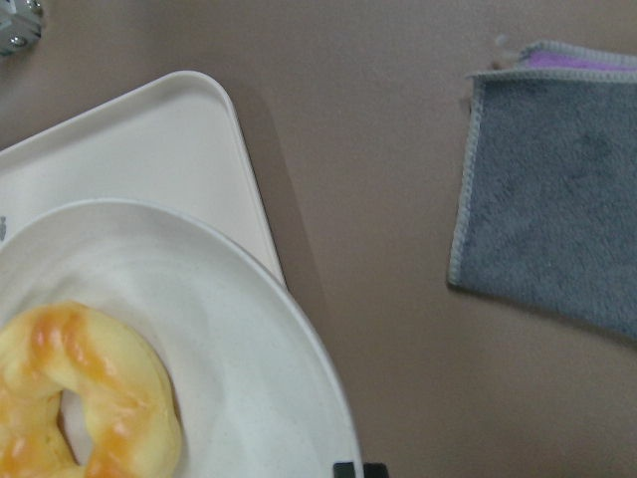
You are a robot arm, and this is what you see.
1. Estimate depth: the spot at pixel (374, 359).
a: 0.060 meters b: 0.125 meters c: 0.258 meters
c
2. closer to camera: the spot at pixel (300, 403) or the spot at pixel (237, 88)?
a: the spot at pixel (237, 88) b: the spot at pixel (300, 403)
b
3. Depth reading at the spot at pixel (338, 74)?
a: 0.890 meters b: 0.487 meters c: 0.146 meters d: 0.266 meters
d
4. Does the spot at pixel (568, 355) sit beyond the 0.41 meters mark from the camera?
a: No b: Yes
a
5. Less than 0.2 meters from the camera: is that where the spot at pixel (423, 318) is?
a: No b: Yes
a
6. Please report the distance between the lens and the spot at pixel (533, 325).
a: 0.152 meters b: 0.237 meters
b
